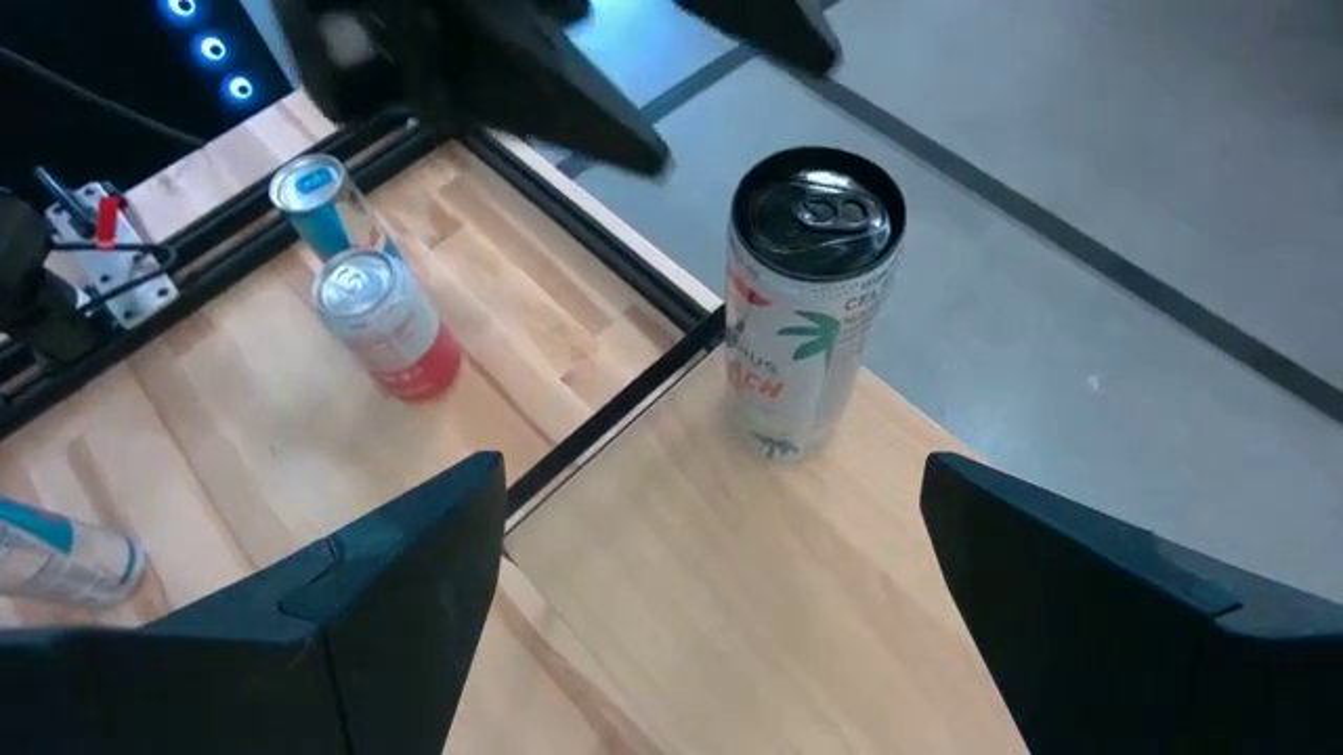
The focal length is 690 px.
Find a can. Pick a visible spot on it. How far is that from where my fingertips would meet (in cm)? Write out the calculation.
Where the fingertips would meet: at (734, 493), depth ≈ 10.9 cm
Can: at (813, 298), depth ≈ 21.4 cm
Forward = object depth - fingertip depth = 21.4 - 10.9 = 10.5 cm
Right of the fingertips ≈ 3.5 cm
Down from the fingertips ≈ -4.3 cm
Distance = √(forward² + right² + down²) = √(10.5² + 3.5² + (-4.3)²) = 11.9 cm
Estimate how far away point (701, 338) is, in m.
0.342
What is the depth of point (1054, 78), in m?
1.822
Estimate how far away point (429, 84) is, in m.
0.192
